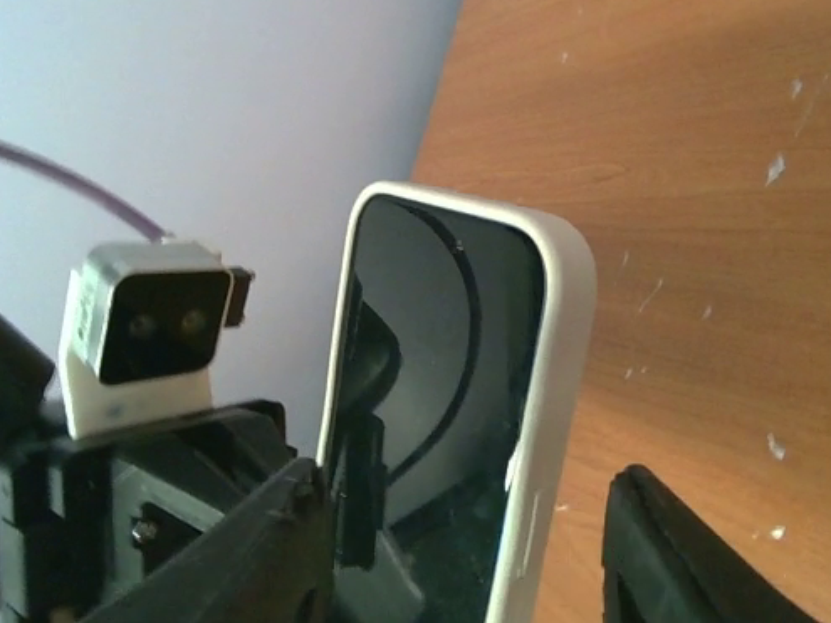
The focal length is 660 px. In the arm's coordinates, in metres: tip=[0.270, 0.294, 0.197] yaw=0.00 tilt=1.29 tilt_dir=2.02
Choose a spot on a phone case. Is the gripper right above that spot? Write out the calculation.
Phone case: at (561, 346)
Where the gripper would land: right of the image
Error right in the image ≈ 0.002 m
Error up in the image ≈ 0.026 m
Image right, in the arm's axes = (cos(yaw), sin(yaw)) = (cos(0.00), sin(0.00)) = (1.000, 0.000)
Image up, in the arm's axes = (-sin(yaw), cos(yaw)) = (0.000, 1.000)
Move = error right * image right + error up * image up = 0.002 * (1.000, 0.000) + 0.026 * (0.000, 1.000) = (0.002, 0.026) m
Target = tip + move = (0.270, 0.294) + (0.002, 0.026) = (0.272, 0.320) m
Distance to move = sqrt(0.002^2 + 0.026^2) = 0.026 m
Lined up (within 0.02 m)? 0.026 >= 0.02, so no
